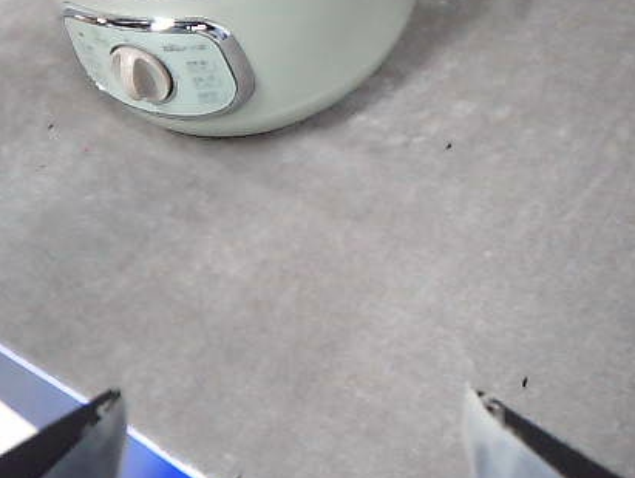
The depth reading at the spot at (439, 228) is 42.1 cm.
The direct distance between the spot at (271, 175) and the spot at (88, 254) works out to 13.1 cm.
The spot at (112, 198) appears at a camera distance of 48.0 cm.
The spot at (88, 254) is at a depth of 45.9 cm.
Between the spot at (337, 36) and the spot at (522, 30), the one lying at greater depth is the spot at (522, 30).
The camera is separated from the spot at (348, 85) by 45.8 cm.
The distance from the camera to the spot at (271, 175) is 46.6 cm.
